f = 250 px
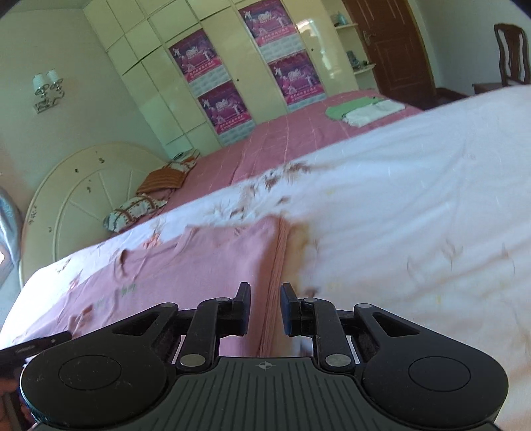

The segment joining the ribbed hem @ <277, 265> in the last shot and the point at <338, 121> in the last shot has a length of one thousand one hundred forty-nine millimetres.
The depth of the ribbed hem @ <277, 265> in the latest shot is two hundred fifteen millimetres.
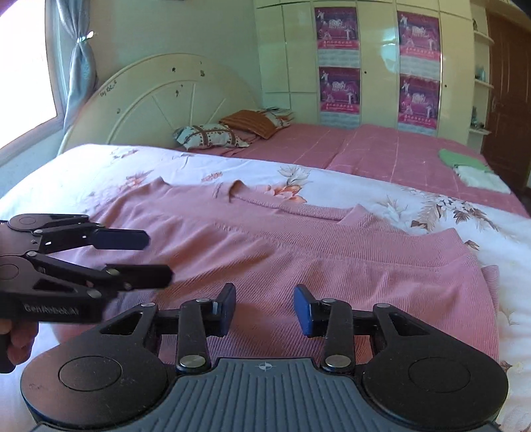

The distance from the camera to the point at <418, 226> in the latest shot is two hundred forty-five millimetres.
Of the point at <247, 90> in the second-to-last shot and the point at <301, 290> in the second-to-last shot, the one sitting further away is the point at <247, 90> in the second-to-last shot.
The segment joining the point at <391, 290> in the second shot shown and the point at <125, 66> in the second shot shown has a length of one thousand five hundred twenty-five millimetres.
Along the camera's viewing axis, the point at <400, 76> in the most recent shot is one thousand six hundred seven millimetres out.
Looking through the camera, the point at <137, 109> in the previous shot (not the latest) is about two thousand ninety millimetres away.
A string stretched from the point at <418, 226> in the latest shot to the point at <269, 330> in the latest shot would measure two hundred five millimetres.
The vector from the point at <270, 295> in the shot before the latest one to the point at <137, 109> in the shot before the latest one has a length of two thousand six hundred fifty-seven millimetres.
